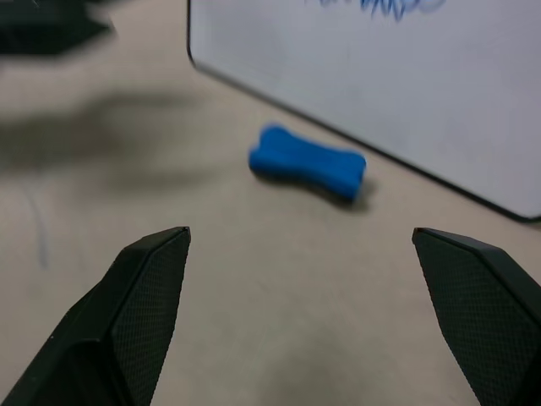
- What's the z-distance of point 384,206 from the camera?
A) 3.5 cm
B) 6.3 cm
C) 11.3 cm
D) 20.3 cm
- D) 20.3 cm
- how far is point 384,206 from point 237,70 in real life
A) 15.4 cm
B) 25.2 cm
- A) 15.4 cm
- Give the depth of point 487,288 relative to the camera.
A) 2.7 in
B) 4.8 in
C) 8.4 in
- A) 2.7 in
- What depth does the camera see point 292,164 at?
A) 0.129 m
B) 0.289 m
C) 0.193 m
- C) 0.193 m
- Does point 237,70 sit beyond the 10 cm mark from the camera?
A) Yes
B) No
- A) Yes
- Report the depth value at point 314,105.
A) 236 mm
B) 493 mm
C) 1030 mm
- A) 236 mm
